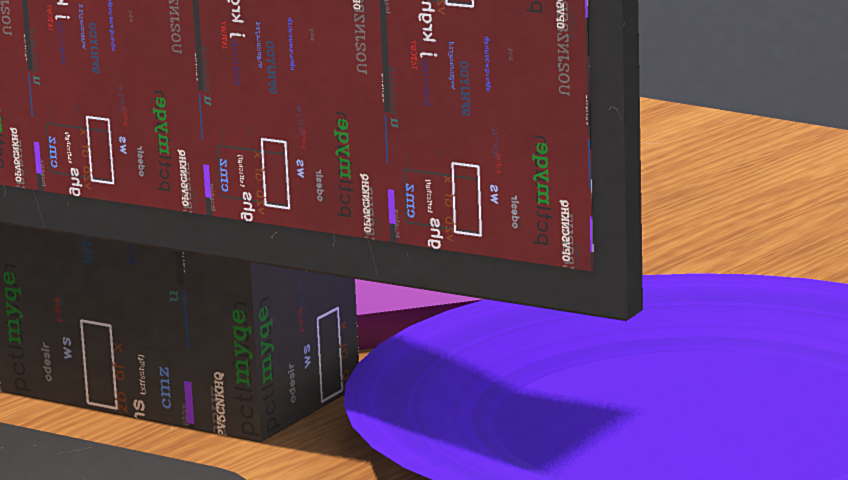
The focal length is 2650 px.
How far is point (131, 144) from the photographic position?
70.5 centimetres

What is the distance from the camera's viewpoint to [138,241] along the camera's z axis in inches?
28.10

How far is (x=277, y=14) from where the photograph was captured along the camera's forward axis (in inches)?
26.29

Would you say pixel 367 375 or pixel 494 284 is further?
pixel 367 375

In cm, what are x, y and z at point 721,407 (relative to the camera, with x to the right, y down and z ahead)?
(10.0, 5.6, 88.8)

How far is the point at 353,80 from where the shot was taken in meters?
0.661

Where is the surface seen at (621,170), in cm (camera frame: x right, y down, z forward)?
(4.7, -1.6, 62.7)

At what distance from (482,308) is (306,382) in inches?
3.41

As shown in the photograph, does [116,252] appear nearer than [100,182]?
No

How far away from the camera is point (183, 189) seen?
700 millimetres

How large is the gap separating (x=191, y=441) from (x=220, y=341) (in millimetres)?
36

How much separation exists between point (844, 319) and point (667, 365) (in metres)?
0.068

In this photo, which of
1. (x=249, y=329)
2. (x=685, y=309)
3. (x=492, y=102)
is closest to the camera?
(x=492, y=102)

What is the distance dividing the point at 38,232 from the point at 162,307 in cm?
5.5

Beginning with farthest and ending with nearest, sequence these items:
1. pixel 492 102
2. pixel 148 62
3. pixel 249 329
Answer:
pixel 249 329 > pixel 148 62 > pixel 492 102

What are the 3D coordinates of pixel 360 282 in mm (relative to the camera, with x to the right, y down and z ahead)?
(-25, 17, 1038)

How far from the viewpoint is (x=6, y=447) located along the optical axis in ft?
2.827

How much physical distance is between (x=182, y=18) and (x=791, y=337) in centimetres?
33.4

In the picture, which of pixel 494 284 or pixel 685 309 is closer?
pixel 494 284

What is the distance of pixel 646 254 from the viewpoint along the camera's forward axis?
106.8 cm

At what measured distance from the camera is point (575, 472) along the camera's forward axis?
83.8cm

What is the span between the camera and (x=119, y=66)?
70.0 centimetres

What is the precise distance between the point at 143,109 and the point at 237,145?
3.1cm
